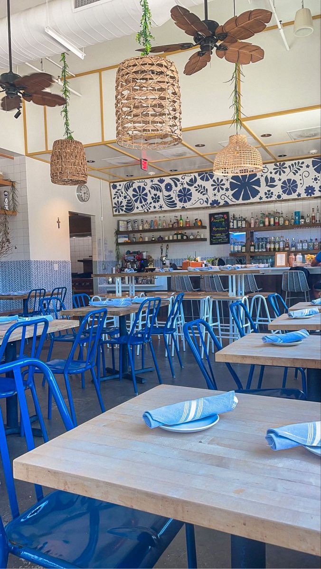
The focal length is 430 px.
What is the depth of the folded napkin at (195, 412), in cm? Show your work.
Opposite edges: (144, 422), (237, 400)
Real size ≈ 26.3 cm
Size in pixels = √((237 − 144)² + (422 − 400)²) = 96 px
Depth = focal length × real size / size in pixels = 430 × 26.3 / 96 = 117.8 cm
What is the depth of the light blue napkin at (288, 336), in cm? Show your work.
Opposite edges: (262, 341), (309, 334)
Real size ≈ 24.5 cm
Size in pixels = √((309 − 262)² + (341 − 334)²) = 48 px
Depth = focal length × real size / size in pixels = 430 × 24.5 / 48 = 219.5 cm
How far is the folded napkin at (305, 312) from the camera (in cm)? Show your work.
Opposite edges: (288, 316), (318, 311)
Real size ≈ 22.1 cm
Size in pixels = √((318 − 288)² + (316 − 311)²) = 30 px
Depth = focal length × real size / size in pixels = 430 × 22.1 / 30 = 316.8 cm
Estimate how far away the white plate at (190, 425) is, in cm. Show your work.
Opposite edges: (160, 428), (219, 417)
Real size ≈ 15.9 cm
Size in pixels = √((219 − 160)² + (428 − 417)²) = 60 px
Depth = focal length × real size / size in pixels = 430 × 15.9 / 60 = 114.0 cm
